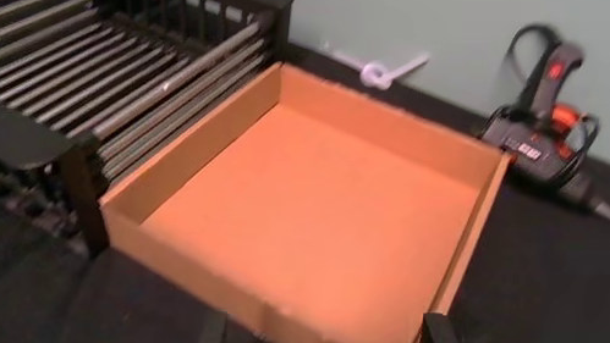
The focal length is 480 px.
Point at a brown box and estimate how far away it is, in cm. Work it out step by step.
Location: (320, 213)
Edges: (184, 132), (456, 289)
Size in pixels = √((456 - 184)² + (289 - 132)²) = 314 px
Physical size ≈ 20.1 cm
Depth = focal length × physical size / size in pixels = 480 × 20.1 / 314 = 30.7 cm
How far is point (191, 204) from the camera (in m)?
0.34
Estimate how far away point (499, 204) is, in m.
0.37
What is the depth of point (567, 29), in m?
0.37
